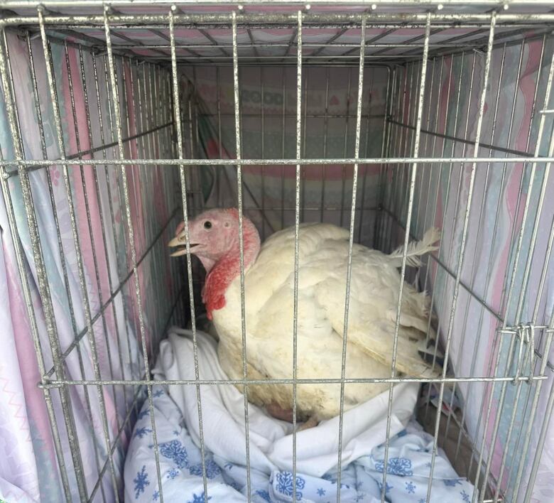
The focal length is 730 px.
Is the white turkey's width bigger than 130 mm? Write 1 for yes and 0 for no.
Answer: 1
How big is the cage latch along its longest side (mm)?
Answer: 76 mm
